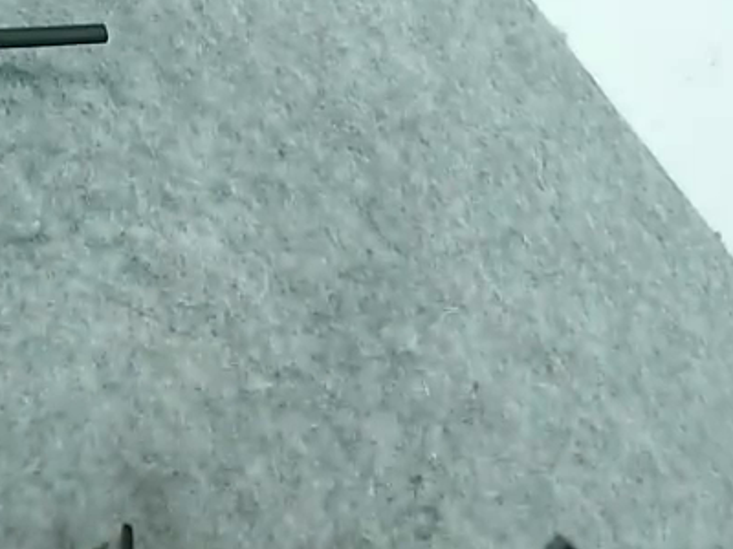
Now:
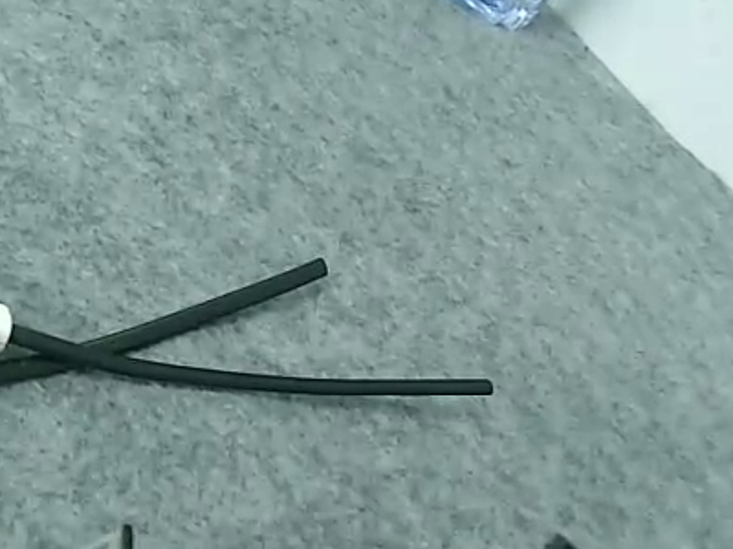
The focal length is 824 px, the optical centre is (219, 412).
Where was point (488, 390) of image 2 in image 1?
[103, 37]
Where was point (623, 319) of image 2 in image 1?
out of view
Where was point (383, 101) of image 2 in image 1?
out of view
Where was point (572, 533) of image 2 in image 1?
[228, 207]
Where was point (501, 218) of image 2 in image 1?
out of view
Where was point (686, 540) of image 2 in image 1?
[354, 208]
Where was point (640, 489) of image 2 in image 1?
[305, 158]
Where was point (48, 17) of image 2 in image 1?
out of view
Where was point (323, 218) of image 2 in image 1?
out of view
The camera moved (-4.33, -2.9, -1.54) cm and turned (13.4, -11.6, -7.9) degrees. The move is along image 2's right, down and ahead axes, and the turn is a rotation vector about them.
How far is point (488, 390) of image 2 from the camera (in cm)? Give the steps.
Same point in image 1: (103, 37)
Lens distortion: small
Corrected for the turn = (103, 37) rotated by (-13.4, 11.6, 7.9) degrees = (309, 251)
Disparity in x = 309 − 488 = -179 px
Pixels from centre = 309 − 219 = 90 px
Depth = (focal length × move right − pixels from centre × move ahead) ÷ disparity = (824 × (-4.33) − 90 × (-1.54)) ÷ (-179) = (-3567.92 − (-138.6)) ÷ (-179) = -3429.32 ÷ (-179) = 19.2 cm
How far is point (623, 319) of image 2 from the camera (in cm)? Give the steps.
Same point in image 1: out of view, so can't triangulate
Depth ≈ 24.8 cm
